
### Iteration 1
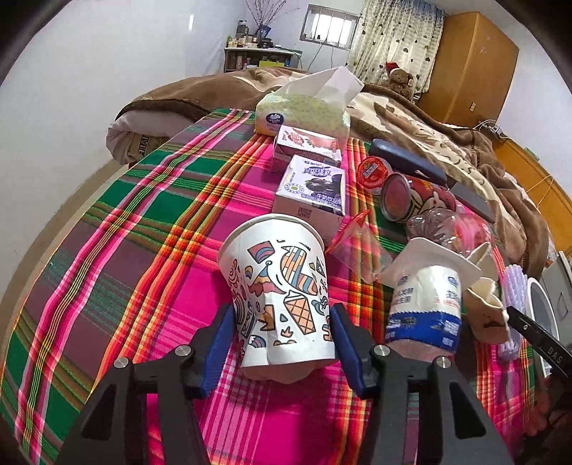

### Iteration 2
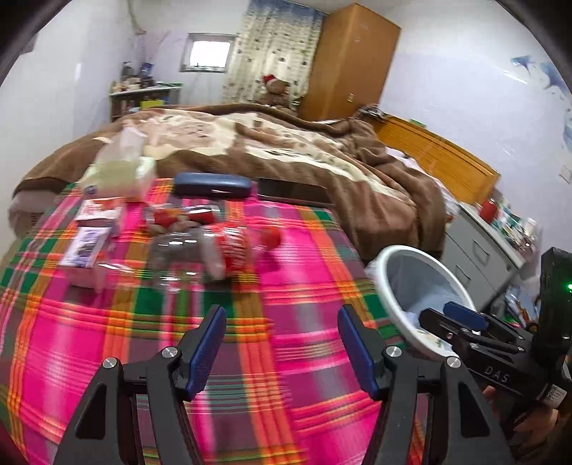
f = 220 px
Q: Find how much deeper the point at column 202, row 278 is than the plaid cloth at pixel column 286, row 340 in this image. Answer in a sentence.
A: Seen from the camera, the point at column 202, row 278 lies further off than the plaid cloth at pixel column 286, row 340 by about 30 mm.
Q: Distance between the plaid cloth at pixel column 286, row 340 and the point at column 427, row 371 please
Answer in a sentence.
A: Going straight from the plaid cloth at pixel column 286, row 340 to the point at column 427, row 371 covers 153 mm.
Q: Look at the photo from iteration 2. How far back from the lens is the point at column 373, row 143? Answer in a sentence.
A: From where the picture was taken, the point at column 373, row 143 is about 1205 mm away.
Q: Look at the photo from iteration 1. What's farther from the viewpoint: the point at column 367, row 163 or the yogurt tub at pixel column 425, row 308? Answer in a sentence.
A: Of the two, the point at column 367, row 163 and the yogurt tub at pixel column 425, row 308, the farther is the point at column 367, row 163.
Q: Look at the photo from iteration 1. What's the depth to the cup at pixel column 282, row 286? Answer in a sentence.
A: Looking through the camera, the cup at pixel column 282, row 286 is about 96 mm away.
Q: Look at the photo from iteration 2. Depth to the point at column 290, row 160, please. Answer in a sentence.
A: The distance from the camera to the point at column 290, row 160 is 688 mm.
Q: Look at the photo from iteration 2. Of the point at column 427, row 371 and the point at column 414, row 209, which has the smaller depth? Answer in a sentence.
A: Of the point at column 427, row 371 and the point at column 414, row 209, the shallower in depth is the point at column 427, row 371.
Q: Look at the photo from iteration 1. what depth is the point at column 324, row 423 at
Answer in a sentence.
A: The camera sees the point at column 324, row 423 at a depth of 93 mm.
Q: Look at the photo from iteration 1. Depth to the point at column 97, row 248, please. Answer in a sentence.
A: The distance between the lens and the point at column 97, row 248 is 130 mm.
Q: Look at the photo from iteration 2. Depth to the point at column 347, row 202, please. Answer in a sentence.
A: The point at column 347, row 202 has a depth from the camera of 670 mm.
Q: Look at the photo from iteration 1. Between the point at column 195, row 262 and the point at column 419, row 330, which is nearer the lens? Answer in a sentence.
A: When the point at column 419, row 330 and the point at column 195, row 262 are compared by distance to the camera, the closer is the point at column 419, row 330.
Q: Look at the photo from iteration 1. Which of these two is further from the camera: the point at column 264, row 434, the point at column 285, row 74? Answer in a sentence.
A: Ranking the point at column 264, row 434 and the point at column 285, row 74 by depth, the farther comes out as the point at column 285, row 74.
